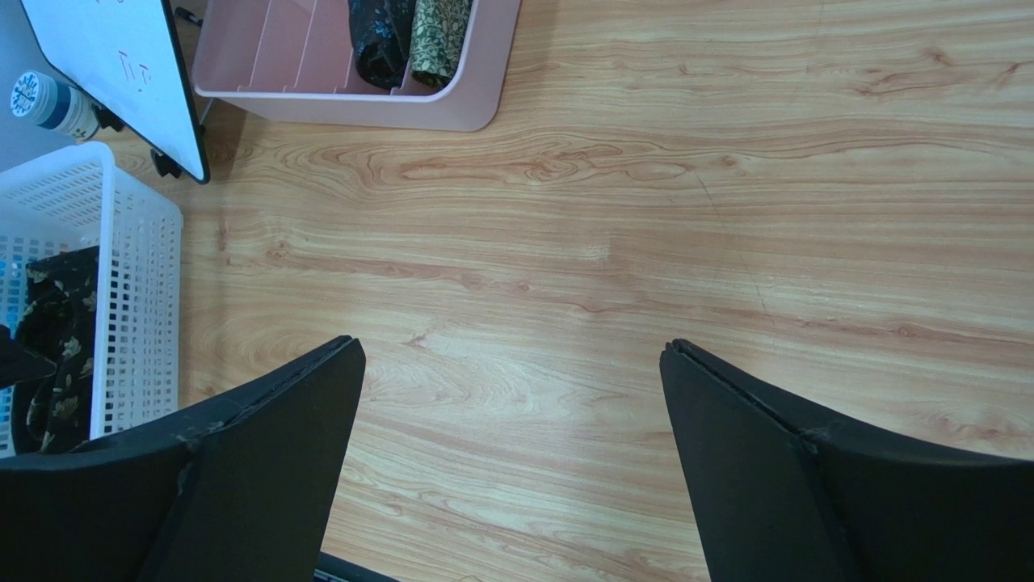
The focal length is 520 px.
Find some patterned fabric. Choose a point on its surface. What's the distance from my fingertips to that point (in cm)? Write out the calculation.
Where the fingertips would meet: at (508, 349), depth: about 14.9 cm
Patterned fabric: at (429, 53), depth: about 38.8 cm
Ahead = object depth - fingertip depth = 38.8 - 14.9 = 23.9 cm
Right of the fingertips: about -6.0 cm
Down from the fingertips: about -19.3 cm
Distance = sqrt(ahead^2 + right^2 + down^2) = sqrt(23.9^2 + (-6.0)^2 + (-19.3)^2) = 31.3 cm
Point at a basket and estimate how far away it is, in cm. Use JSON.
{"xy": [77, 204], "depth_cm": 60.7}
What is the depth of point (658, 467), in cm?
37.3
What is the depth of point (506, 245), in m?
0.44
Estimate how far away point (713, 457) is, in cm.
11.0
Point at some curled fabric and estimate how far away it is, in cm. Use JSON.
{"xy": [371, 49], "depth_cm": 41.4}
